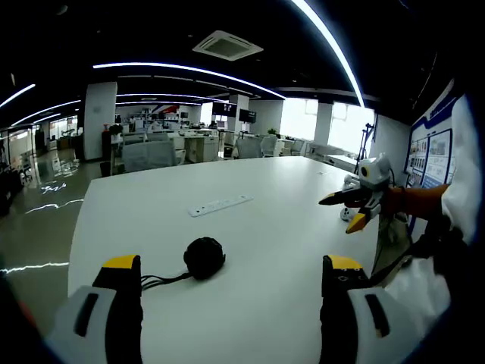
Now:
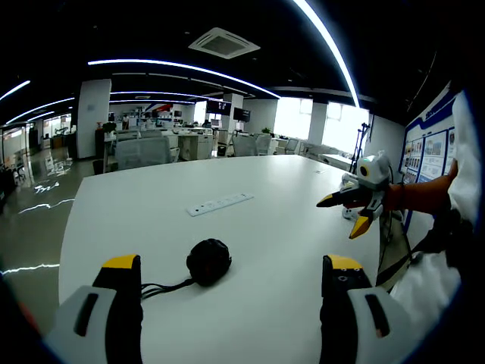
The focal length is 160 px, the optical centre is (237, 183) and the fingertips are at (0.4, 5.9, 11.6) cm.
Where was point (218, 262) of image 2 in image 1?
[213, 258]
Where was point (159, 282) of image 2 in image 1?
[158, 274]
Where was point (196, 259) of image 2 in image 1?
[192, 255]
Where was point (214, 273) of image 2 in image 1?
[209, 268]
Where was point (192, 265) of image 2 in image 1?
[188, 260]
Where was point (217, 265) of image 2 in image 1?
[212, 261]
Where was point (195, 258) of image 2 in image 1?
[191, 254]
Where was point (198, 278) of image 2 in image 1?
[194, 273]
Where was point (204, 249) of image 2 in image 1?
[199, 246]
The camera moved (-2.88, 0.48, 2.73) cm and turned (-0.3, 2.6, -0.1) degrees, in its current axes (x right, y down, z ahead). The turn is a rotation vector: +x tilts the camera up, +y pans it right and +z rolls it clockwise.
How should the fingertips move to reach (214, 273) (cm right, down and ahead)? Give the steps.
Match in image 1: (209, 268)
Lens distortion: large, but it has little effect on this depth
With the camera's turn undone = (209, 268) rotated by (0.3, -2.6, 0.1) degrees = (201, 268)
Shift in x = 201 - 214 = -13 px
Pixels from centre = 201 - 237 = -36 px
Depth = (focal length × move right - pixels from centre × move ahead) / shift = (160 × (-2.88) - (-36) × 2.73) / (-13) = (-460.8 - (-98.28)) / (-13) = -362.52 / (-13) = 27.9 cm
Right of the camera ≈ -4.7 cm
Down from the camera ≈ 17.7 cm
Offset = (right, down, depth) - fingertips = (-4.7, 17.7, 27.9) - (0.4, 5.9, 11.6) = (-5.1, 11.8, 16.3) cm
Between the fingers? no
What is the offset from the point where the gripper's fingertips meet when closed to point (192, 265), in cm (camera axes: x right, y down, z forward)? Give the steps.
Match in image 1: (188, 260)
Lens distortion: large, but it has little effect on this depth
With the camera's turn undone = (188, 260) rotated by (0.3, -2.6, 0.1) degrees = (180, 260)
Shift in x = 180 - 192 = -12 px
Pixels from centre = 180 - 237 = -57 px
Depth = (focal length × move right - pixels from centre × move ahead) / shift = (160 × (-2.88) - (-57) × 2.73) / (-12) = (-460.8 - (-155.61)) / (-12) = -305.19 / (-12) = 25.4 cm
Right of the camera ≈ -8.2 cm
Down from the camera ≈ 14.6 cm
Offset = (right, down, depth) - fingertips = (-8.2, 14.6, 25.4) - (0.4, 5.9, 11.6) = (-8.6, 8.7, 13.8) cm
Between the fingers? no
